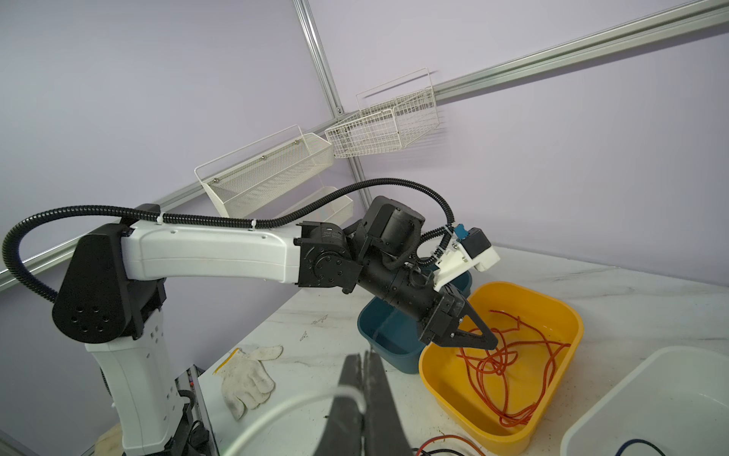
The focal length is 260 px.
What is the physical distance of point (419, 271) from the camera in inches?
13.50

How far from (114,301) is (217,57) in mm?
625

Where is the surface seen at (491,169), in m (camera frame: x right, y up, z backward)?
(0.317, 0.115, -0.617)

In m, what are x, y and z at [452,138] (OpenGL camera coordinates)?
(0.234, 0.195, -0.647)

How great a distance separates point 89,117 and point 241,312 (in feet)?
1.82

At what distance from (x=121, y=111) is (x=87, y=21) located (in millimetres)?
159

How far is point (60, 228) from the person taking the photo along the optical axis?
1.697 ft

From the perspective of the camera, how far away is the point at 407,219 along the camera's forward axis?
309 mm

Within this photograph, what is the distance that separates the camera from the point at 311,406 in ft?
1.59

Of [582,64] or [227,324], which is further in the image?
[227,324]

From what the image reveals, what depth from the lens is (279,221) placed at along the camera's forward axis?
0.31 metres

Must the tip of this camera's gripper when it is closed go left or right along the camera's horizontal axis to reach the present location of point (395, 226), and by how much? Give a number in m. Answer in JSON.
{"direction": "right", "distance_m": 0.045}

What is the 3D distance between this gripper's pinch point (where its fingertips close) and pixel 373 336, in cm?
49.8

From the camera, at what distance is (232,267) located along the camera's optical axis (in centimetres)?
28.9

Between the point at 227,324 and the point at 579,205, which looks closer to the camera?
the point at 579,205

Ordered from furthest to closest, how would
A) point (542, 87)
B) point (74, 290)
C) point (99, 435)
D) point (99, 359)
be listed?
point (99, 435) → point (542, 87) → point (99, 359) → point (74, 290)

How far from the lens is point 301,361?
58.1 cm

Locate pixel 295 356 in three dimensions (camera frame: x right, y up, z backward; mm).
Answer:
(-152, -299, -602)

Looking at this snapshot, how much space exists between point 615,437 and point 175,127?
0.93m

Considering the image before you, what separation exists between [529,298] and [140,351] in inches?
22.96

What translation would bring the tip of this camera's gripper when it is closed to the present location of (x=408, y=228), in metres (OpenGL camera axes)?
(0.060, 0.041, -0.217)

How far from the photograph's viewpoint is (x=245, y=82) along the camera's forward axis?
2.310 ft

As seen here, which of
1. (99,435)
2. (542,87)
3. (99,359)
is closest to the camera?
(99,359)

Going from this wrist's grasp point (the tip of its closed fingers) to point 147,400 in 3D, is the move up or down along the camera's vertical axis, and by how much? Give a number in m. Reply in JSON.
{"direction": "down", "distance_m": 0.167}

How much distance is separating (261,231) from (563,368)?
41.7 centimetres

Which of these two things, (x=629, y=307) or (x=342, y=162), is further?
(x=342, y=162)

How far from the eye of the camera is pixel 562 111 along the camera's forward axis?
1.536 feet
